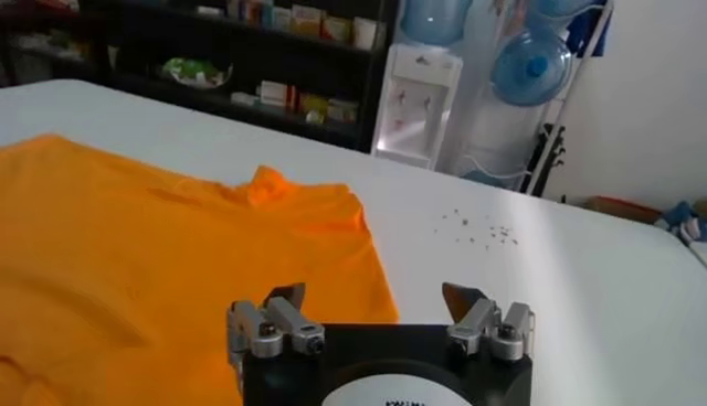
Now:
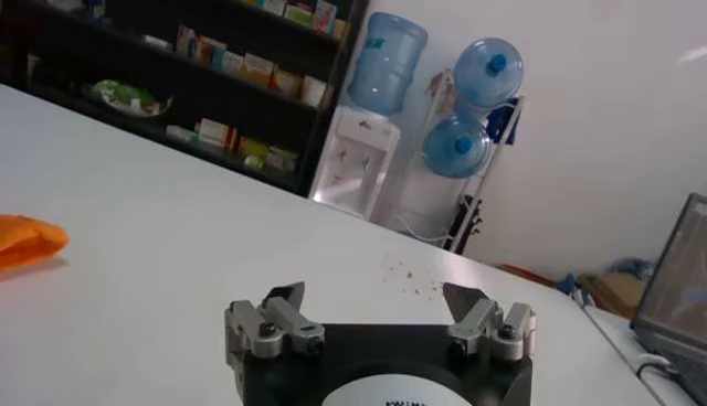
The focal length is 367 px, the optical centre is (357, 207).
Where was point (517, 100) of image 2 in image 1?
[606, 0]
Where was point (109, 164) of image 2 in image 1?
[165, 142]
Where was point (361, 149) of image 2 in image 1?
[421, 88]
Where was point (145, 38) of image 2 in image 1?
[198, 9]
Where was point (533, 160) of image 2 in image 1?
[630, 71]
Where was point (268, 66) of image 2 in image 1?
[317, 14]
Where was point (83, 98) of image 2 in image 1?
[158, 79]
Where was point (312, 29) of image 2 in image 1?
out of view
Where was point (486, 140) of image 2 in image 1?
[567, 56]
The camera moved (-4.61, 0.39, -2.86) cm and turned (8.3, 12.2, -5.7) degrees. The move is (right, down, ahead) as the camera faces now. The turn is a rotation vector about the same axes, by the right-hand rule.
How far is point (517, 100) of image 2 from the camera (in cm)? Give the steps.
Same point in image 1: (606, 0)
Lens distortion: small
With the camera's turn undone = (606, 0) rotated by (-8.3, -12.2, 5.7) degrees = (508, 100)
Shift in x = 508 − 517 = -9 px, too small to triangulate
Depth by eye ≈ 149.4 cm
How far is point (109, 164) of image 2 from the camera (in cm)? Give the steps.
Same point in image 1: (165, 142)
Lens distortion: small
With the camera's turn undone = (165, 142) rotated by (-8.3, -12.2, 5.7) degrees = (63, 165)
Shift in x = 63 − 109 = -46 px
Pixels from centre = 63 − 357 = -294 px
Depth = (focal length × move right − pixels from centre × move ahead) / shift = (367 × (-4.61) − (-294) × (-2.86)) / (-46) = (-1691.87 − 840.84) / (-46) = -2532.71 / (-46) = 55.1 cm
